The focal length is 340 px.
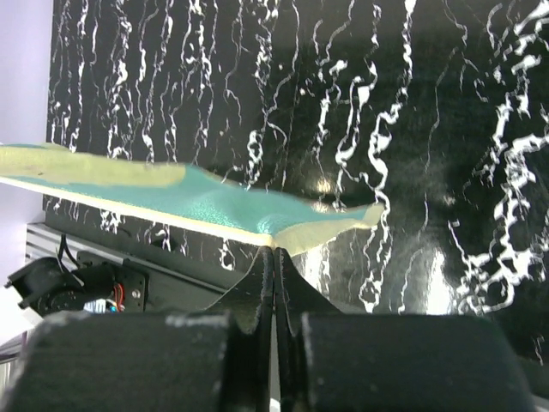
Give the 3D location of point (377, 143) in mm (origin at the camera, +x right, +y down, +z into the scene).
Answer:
(115, -76, 389)

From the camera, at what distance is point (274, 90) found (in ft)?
1.476

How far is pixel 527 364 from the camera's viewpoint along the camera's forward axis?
1.077ft

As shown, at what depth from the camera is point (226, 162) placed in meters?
0.492

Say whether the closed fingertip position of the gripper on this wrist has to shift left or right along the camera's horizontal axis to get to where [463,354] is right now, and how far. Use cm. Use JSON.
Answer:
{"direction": "right", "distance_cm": 1.9}

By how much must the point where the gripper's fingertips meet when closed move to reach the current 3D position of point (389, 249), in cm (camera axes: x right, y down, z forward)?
(13.1, 2.6, 23.8)

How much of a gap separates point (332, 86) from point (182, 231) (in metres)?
0.317

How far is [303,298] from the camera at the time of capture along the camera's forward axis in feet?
0.287

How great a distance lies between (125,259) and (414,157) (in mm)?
510

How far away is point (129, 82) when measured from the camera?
1.924 ft

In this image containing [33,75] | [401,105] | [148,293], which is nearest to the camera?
[401,105]

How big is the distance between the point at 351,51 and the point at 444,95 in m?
0.121

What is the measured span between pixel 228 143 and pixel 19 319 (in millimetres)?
392

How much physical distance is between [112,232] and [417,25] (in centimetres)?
58.4

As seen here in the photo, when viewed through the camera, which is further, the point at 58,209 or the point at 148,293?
the point at 58,209

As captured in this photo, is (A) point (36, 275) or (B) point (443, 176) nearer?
(B) point (443, 176)

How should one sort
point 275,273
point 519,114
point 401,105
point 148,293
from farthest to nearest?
point 148,293 > point 401,105 > point 519,114 > point 275,273

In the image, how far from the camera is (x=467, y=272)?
0.350m

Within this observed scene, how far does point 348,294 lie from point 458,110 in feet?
0.791

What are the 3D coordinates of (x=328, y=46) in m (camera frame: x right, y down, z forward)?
(0.062, -0.201, 0.412)

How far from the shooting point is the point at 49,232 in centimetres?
72.7

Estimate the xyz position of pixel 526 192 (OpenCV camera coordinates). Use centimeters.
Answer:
(24.2, -1.7, 32.3)

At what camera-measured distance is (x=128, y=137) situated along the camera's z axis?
594 mm

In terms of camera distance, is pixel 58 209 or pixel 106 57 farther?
pixel 58 209

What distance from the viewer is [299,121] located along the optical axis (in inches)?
17.11

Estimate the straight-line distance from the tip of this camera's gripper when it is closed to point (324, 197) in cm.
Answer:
28.2

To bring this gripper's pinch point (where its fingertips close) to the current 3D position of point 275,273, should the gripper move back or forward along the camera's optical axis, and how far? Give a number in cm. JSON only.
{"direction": "back", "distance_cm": 3.9}
